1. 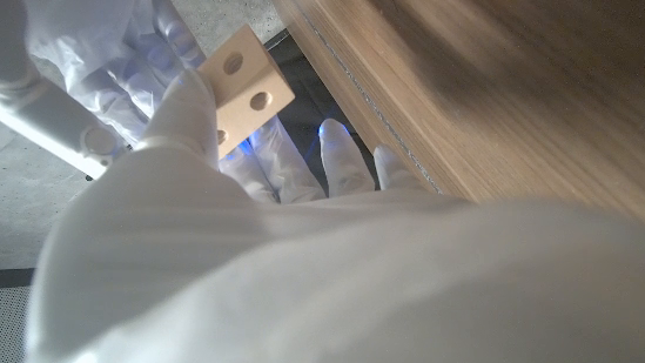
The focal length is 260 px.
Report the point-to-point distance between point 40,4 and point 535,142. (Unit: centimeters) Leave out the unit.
24.7
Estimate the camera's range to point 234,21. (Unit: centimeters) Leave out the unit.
75.8
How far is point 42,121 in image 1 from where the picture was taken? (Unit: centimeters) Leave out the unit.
10.2
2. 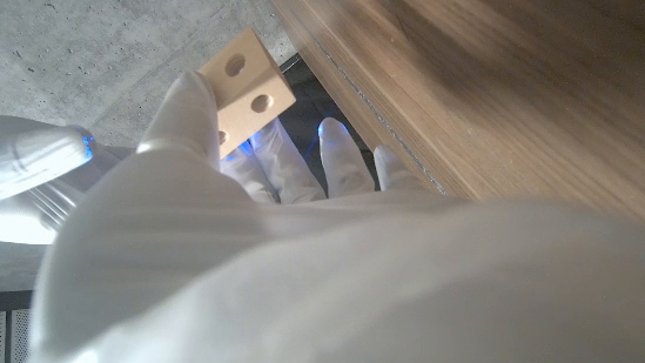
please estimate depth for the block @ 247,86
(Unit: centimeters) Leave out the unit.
11.3
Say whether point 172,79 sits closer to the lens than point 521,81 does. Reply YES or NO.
NO.
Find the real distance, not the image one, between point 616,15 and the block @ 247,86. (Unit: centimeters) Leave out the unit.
12.7
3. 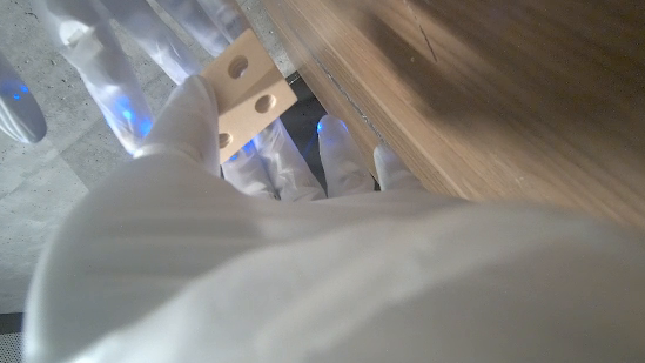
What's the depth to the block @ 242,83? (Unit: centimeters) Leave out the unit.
11.5
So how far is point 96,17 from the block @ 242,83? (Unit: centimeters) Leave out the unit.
9.4
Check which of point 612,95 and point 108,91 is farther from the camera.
point 108,91
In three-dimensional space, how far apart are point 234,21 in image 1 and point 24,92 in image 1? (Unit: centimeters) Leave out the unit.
78.7
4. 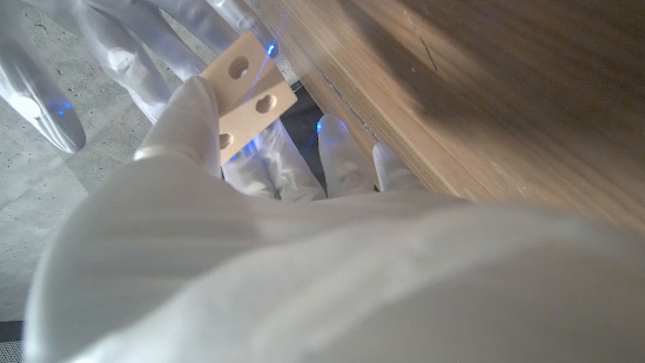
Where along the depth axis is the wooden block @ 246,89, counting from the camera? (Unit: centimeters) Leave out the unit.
12.4
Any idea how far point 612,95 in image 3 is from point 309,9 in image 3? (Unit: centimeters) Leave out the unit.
30.9
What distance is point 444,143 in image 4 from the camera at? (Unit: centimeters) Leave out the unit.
20.0
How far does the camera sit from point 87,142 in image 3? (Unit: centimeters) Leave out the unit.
68.3
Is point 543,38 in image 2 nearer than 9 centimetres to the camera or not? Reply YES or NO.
NO.
